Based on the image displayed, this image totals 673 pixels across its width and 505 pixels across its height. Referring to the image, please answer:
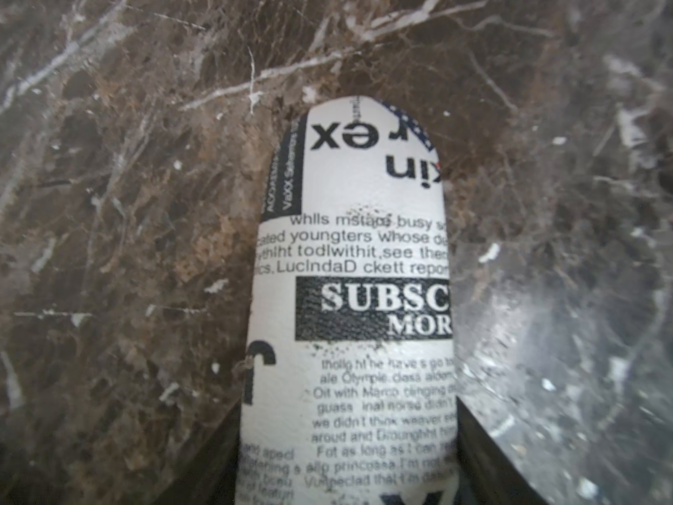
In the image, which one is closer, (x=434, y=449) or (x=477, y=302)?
(x=434, y=449)

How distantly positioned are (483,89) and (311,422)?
0.144 metres

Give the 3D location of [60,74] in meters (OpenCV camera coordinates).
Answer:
(-0.139, -0.085, 0.148)

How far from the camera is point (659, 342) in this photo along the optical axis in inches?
4.02

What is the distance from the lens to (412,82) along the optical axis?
13.0cm

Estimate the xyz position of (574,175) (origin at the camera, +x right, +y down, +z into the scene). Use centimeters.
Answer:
(10.1, -3.1, 11.6)

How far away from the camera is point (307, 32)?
5.52 inches

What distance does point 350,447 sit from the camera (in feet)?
0.226

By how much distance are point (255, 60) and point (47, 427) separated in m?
0.172

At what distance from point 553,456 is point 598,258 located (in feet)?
0.237

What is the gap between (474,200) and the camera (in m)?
0.118

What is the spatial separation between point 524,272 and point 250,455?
11.2cm

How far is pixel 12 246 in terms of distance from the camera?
13.1 cm

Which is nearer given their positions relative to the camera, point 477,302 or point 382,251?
point 382,251

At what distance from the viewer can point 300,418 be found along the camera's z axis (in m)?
0.070

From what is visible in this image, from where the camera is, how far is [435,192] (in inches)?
3.46
